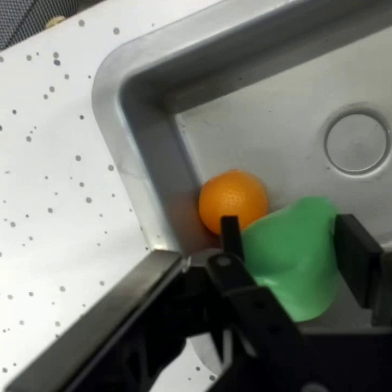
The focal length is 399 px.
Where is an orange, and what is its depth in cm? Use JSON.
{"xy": [234, 195], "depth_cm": 21.6}
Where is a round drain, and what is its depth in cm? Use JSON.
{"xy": [357, 141], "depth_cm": 23.3}
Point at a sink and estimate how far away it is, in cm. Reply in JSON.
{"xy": [279, 131], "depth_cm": 23.9}
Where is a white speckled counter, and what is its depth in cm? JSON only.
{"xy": [18, 234], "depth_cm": 21.8}
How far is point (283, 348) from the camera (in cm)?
8.0
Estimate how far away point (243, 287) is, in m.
0.108
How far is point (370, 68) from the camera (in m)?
0.226
